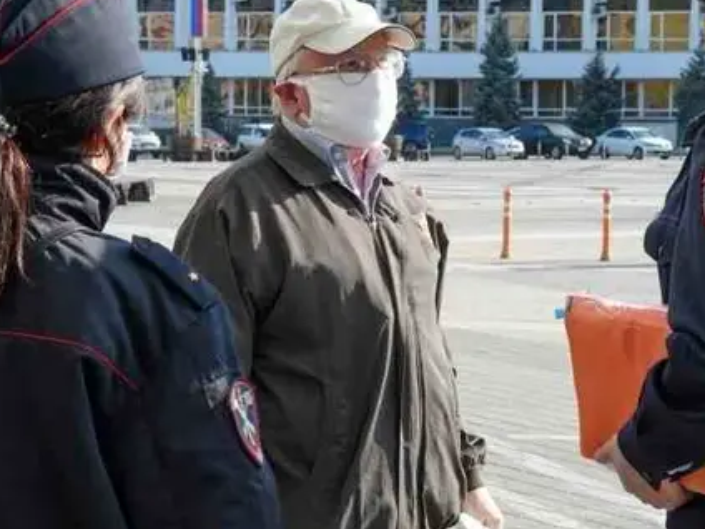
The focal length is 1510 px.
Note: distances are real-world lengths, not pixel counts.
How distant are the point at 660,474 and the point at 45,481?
3.29ft

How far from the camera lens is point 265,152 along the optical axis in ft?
11.6

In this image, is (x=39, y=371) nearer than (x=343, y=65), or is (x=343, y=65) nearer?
(x=39, y=371)

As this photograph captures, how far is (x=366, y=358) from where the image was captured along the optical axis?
333 centimetres

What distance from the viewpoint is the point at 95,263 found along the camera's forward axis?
83.1 inches

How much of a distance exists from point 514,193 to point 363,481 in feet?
102

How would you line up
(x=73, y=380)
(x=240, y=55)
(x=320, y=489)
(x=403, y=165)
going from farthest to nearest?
(x=240, y=55) → (x=403, y=165) → (x=320, y=489) → (x=73, y=380)

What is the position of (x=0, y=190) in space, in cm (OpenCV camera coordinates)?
(-48, -10, 207)

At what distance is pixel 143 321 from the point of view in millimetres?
2094

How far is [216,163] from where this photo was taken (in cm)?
5248

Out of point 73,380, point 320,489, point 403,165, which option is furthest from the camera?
point 403,165

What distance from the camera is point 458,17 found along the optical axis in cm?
7453

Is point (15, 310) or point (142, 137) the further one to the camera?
point (142, 137)

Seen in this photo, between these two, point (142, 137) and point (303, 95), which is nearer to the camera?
point (303, 95)

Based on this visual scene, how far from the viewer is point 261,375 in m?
3.32

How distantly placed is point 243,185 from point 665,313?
47.4 inches

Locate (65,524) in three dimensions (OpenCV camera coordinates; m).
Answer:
(-0.39, 0.36, 2.09)

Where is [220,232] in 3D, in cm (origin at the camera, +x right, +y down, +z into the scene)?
(-29, -7, 331)

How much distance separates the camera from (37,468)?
2.08 metres

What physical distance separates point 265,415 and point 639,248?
16.7 meters

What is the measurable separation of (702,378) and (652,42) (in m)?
72.8

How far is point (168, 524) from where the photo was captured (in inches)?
82.2

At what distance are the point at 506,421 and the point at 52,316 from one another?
6.84 metres
